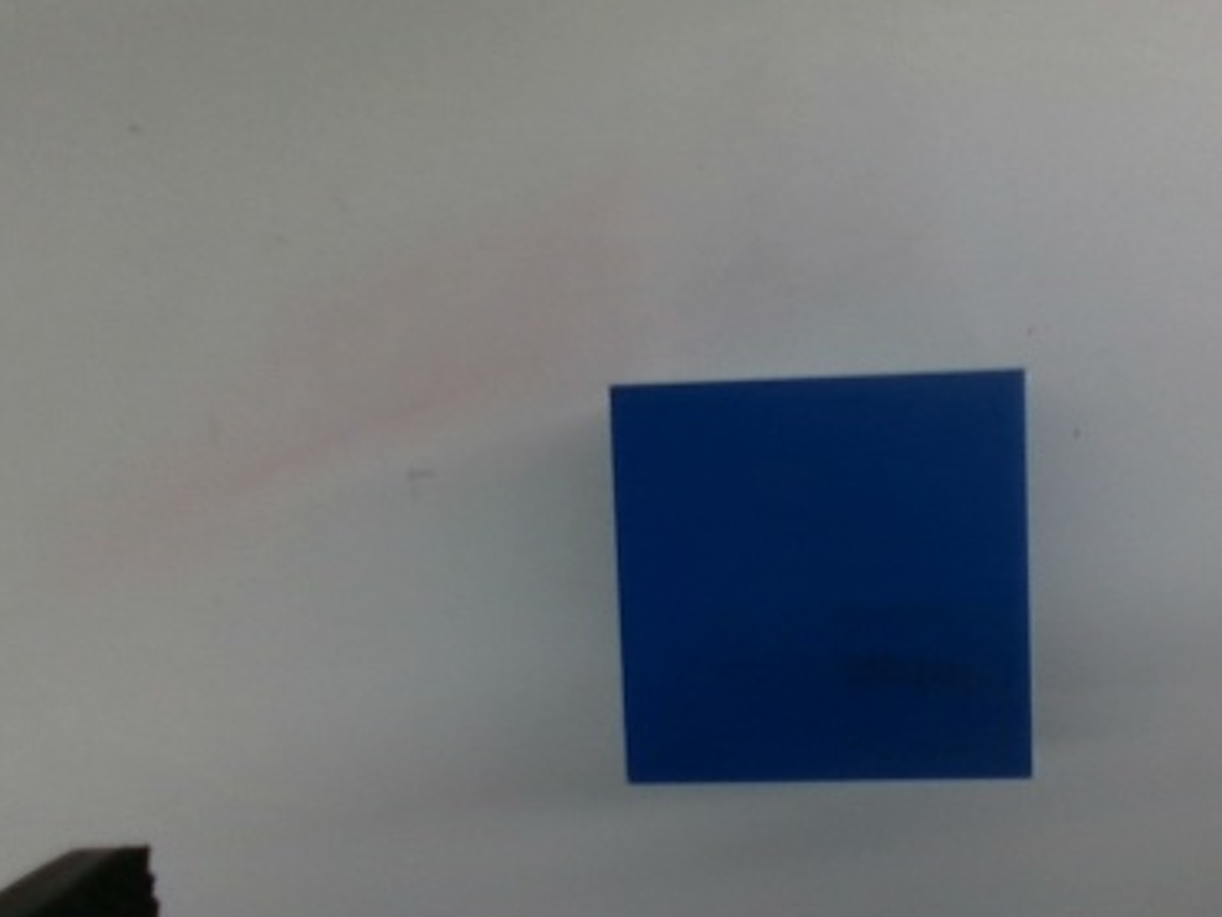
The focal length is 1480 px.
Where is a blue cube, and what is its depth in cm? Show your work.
Pixel: (819, 497)
Edges: (619, 583), (1026, 574)
Apparent size = √((1026 − 619)² + (583 − 574)²) = 407 px
True size ≈ 4.6 cm
Depth = focal length × true size ÷ apparent size = 1480 × 4.6 ÷ 407 = 16.7 cm
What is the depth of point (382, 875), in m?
0.231
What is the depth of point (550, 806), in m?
0.228
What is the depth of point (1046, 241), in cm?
21.3
